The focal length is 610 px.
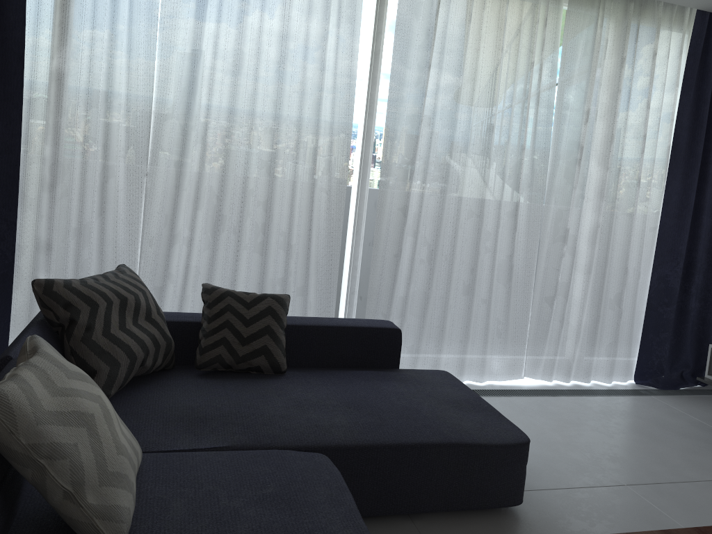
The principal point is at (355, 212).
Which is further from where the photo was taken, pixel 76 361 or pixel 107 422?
pixel 76 361

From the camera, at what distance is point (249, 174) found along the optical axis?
342cm

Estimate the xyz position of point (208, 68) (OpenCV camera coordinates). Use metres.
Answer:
(-0.80, -0.78, 3.34)

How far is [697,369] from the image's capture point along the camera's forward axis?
438 centimetres

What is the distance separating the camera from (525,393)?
3.81m

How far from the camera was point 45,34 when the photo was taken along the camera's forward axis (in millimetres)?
3114

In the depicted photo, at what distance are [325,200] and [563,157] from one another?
63.0 inches

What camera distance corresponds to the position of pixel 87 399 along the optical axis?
1.52 m

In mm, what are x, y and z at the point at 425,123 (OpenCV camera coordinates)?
(418, -531, 3672)

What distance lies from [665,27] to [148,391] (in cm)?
384

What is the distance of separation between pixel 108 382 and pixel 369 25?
8.06 ft

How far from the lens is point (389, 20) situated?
3755 mm

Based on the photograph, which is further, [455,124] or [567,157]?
[567,157]

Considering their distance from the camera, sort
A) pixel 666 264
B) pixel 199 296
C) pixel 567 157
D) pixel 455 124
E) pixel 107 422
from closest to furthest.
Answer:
pixel 107 422
pixel 199 296
pixel 455 124
pixel 567 157
pixel 666 264

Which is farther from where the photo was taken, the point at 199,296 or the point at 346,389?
the point at 199,296

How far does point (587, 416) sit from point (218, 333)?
219 centimetres

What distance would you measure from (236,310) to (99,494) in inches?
53.4

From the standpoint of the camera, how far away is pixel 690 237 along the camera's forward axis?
4.28 meters

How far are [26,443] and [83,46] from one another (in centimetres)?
241

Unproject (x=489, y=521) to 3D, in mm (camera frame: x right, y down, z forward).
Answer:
(498, 1155, 2297)

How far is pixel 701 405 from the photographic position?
393 centimetres

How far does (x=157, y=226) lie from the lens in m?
3.35

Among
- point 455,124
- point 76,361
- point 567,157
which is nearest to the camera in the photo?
point 76,361
